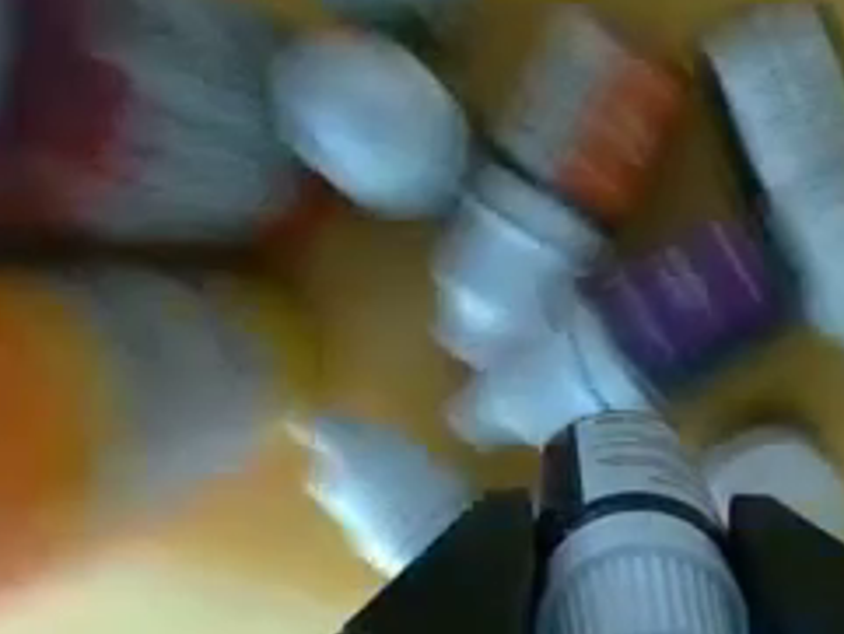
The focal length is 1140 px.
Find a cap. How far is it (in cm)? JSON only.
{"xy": [372, 120], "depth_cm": 14.1}
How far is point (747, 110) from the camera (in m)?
0.153
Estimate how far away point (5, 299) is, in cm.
11.4
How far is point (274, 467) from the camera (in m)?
0.180
